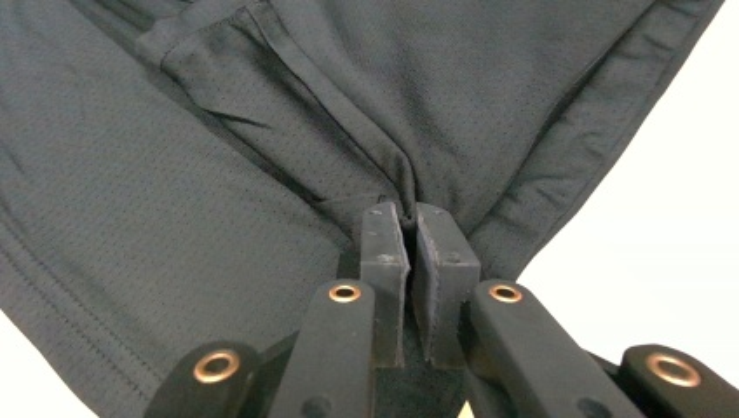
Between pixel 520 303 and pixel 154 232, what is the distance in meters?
0.138

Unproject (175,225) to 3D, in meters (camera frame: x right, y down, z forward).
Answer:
(-0.077, 0.007, 0.150)

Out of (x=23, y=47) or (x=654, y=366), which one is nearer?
(x=654, y=366)

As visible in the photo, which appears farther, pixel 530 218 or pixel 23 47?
pixel 23 47

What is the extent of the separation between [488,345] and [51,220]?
17.7cm

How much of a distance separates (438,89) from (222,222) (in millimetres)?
107

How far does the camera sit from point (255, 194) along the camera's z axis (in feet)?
0.525

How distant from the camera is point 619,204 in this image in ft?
0.473

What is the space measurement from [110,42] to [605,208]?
23.7 centimetres

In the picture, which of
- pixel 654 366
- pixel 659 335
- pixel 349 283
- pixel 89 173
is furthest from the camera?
pixel 89 173

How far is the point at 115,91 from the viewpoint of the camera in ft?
0.589

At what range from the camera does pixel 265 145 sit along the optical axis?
0.164m

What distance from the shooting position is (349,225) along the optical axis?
15.2 centimetres

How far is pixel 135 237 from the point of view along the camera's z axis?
0.484 ft

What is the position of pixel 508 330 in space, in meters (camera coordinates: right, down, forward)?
(0.023, 0.020, 0.062)

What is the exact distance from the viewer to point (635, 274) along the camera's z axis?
0.140 meters

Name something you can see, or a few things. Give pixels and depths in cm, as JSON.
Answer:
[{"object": "garment", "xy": [218, 175], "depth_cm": 16.3}]

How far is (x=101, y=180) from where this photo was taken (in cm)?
16.2
